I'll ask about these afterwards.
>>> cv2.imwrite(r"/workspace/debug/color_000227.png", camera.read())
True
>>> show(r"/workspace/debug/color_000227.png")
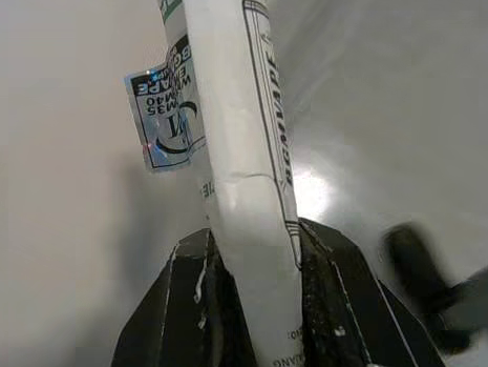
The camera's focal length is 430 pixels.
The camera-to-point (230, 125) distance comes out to 0.067 m.
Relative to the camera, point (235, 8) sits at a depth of 0.069 m.
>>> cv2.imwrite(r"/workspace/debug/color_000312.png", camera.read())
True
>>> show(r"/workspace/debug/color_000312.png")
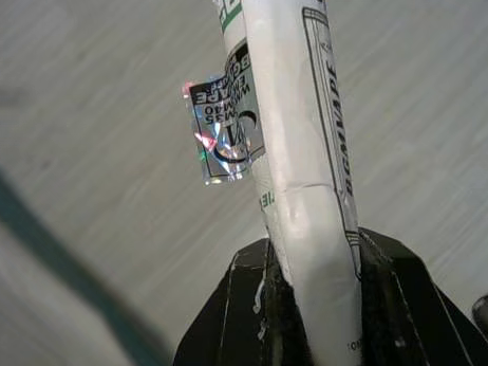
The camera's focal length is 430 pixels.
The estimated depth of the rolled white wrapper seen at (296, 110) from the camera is 0.073 m.
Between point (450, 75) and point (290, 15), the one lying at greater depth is point (450, 75).
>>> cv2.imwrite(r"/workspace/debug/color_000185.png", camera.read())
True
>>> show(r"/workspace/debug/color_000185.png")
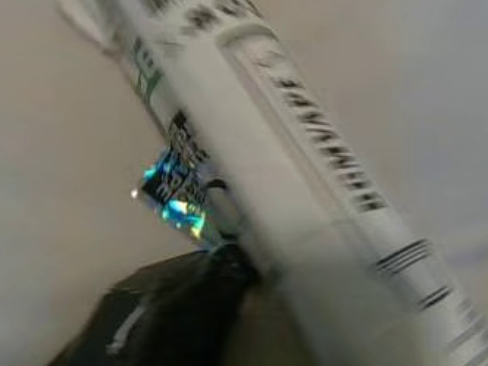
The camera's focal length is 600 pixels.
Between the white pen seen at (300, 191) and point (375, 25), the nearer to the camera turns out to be the white pen seen at (300, 191).
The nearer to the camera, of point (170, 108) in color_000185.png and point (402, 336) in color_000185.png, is point (402, 336) in color_000185.png.
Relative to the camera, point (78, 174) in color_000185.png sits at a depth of 0.109 m.
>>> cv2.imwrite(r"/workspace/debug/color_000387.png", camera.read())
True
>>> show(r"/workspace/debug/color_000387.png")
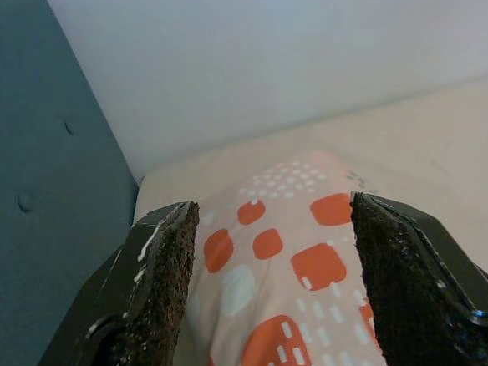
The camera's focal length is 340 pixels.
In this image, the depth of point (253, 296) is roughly 0.365 m.
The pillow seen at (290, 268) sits 0.375 m from the camera.
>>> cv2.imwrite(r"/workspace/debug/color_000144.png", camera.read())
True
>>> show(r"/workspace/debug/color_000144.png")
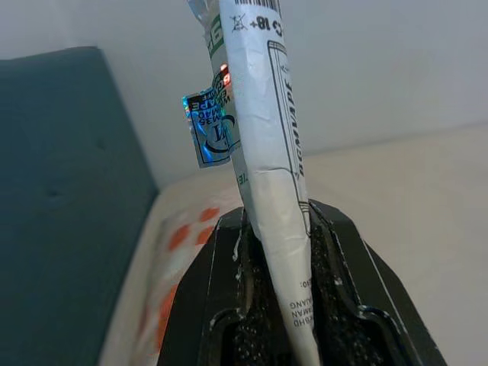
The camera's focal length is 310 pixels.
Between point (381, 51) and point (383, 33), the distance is 0.046 m.
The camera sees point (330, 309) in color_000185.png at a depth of 0.080 m.
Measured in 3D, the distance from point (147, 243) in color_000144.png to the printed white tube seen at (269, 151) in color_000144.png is 0.787 m.
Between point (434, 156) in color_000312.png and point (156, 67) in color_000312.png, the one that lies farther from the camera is point (156, 67) in color_000312.png.
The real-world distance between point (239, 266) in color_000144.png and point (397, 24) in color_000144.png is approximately 0.982 m.
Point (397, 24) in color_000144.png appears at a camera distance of 0.836 m.
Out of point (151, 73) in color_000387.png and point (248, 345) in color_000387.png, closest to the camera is point (248, 345) in color_000387.png.
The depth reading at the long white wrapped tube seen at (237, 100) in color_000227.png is 0.067 m.
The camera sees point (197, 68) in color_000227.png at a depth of 0.068 m.
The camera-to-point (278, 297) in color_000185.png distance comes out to 0.088 m.
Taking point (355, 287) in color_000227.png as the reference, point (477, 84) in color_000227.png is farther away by 0.876 m.
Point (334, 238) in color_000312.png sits 0.069 m from the camera.
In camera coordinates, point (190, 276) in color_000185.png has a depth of 0.080 m.
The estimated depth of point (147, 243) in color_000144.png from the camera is 0.794 m.
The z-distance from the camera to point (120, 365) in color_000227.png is 0.059 m.
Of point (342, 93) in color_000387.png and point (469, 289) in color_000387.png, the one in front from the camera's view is point (469, 289) in color_000387.png.
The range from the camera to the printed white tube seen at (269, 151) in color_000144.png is 0.065 m.
